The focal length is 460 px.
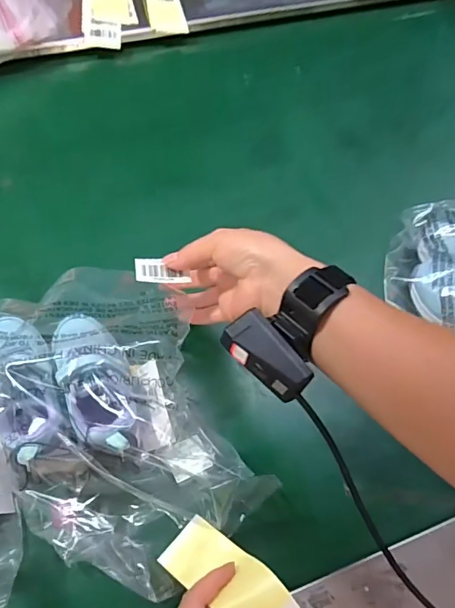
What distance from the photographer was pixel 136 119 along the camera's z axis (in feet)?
2.402

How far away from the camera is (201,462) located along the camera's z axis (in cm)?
40.2

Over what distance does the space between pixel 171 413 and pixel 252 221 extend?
313 millimetres

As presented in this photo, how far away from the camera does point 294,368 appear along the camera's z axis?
32.9 centimetres

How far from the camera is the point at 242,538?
1.218ft

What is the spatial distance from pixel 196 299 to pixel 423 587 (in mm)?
336

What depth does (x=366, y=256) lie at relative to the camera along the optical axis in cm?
59.7

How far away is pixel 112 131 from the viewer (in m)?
0.702

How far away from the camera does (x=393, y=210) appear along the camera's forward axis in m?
0.639

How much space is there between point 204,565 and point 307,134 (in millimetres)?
592

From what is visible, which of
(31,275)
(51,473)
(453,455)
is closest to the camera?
(453,455)

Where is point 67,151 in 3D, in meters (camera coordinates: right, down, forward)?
(-0.215, -0.191, 0.649)

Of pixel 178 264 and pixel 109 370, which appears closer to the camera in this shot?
pixel 109 370

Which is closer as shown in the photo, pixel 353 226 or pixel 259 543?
pixel 259 543

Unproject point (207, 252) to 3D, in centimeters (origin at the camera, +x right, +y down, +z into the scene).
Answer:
(-2.0, -3.8, 41.2)

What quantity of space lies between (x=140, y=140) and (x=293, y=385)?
495 millimetres

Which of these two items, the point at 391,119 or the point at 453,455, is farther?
the point at 391,119

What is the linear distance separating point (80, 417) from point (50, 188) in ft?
1.108

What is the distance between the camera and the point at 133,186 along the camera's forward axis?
2.060ft

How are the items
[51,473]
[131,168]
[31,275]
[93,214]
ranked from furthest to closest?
[131,168], [93,214], [31,275], [51,473]

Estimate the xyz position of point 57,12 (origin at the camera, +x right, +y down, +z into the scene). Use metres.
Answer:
(-0.249, -0.398, 0.744)

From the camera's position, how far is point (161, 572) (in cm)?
32.9

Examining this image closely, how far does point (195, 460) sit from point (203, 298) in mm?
161
